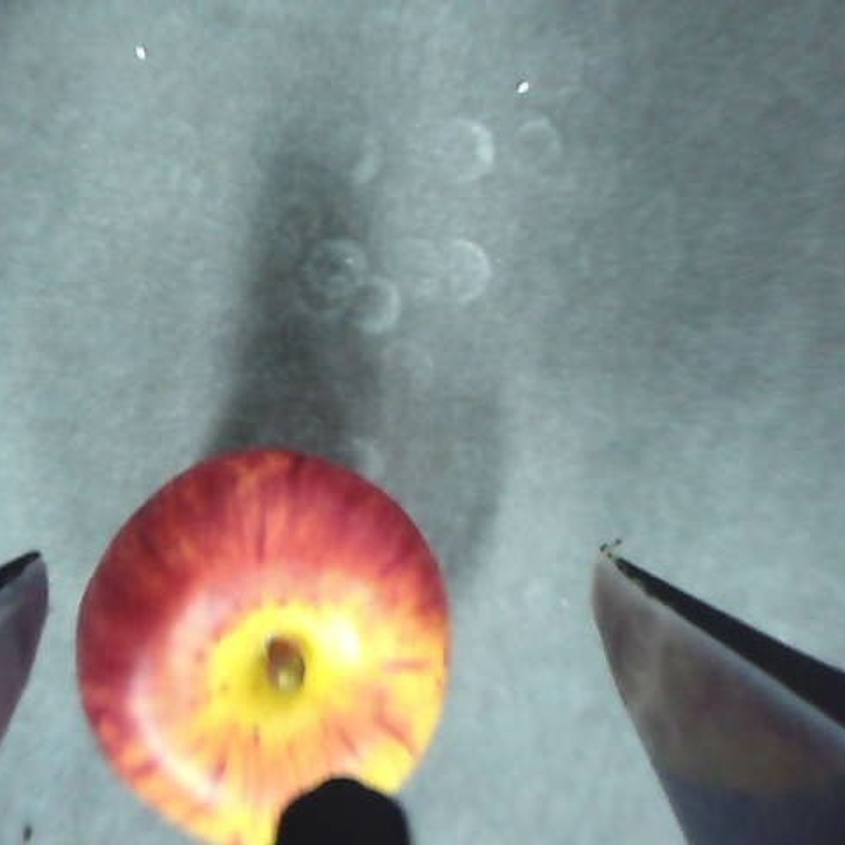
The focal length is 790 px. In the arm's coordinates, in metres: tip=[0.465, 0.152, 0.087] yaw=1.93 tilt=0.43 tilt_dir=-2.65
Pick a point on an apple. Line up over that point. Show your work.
Apple: pixel (264, 639)
Going straight down, the gripper lands at: (332, 568)
Offset right in the picture ≈ -0.011 m
Offset up in the picture ≈ -0.013 m
Picture right, in the arm's axes = (cos(yaw), sin(yaw)) = (cos(1.93), sin(1.93)) = (-0.352, 0.936)
Picture up, in the arm's axes = (-sin(yaw), cos(yaw)) = (-0.936, -0.352)
Move = offset right × picture right + offset up × picture up = -0.011 × (-0.352, 0.936) + (-0.013) × (-0.936, -0.352) = (0.016, -0.006) m
Target = tip + move = (0.465, 0.152) + (0.016, -0.006) = (0.481, 0.146) m
Distance to move = √(0.016² + (-0.006)²) = 0.017 m
Lined up already (within 0.02 m)? 0.017 < 0.02, so yes
